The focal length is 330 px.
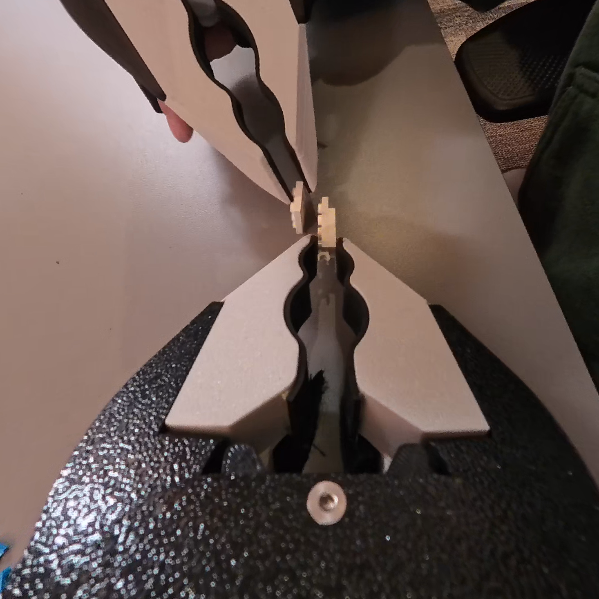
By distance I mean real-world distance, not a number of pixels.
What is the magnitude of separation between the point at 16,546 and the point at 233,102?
199mm

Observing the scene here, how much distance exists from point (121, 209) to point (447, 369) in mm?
198

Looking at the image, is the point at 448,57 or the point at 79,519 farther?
the point at 448,57

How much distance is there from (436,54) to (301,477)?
25.4cm

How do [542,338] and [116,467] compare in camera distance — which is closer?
[116,467]

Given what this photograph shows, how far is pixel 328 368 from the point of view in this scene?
5.85 inches

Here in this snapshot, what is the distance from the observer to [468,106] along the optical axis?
0.181 meters

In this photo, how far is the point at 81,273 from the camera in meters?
0.188

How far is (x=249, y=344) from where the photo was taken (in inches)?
3.31

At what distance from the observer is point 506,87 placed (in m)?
0.176

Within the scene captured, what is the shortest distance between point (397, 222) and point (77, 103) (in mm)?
245

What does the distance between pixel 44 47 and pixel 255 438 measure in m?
0.366

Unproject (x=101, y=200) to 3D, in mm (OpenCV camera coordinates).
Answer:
(-118, -61, 204)

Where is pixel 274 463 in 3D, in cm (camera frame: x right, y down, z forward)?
(-0.9, 6.6, 14.0)

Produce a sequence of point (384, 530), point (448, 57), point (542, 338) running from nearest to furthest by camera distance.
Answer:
point (384, 530) → point (542, 338) → point (448, 57)

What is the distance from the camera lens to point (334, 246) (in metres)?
0.142

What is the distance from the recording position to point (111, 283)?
0.183 meters

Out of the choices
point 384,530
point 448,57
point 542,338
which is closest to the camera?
point 384,530

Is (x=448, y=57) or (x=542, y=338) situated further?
(x=448, y=57)

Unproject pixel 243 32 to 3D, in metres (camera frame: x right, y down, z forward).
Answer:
(-0.024, -0.114, 0.134)

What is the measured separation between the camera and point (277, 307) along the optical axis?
0.095 m

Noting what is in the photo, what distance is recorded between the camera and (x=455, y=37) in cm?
113.3

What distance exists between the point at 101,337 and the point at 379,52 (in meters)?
0.243
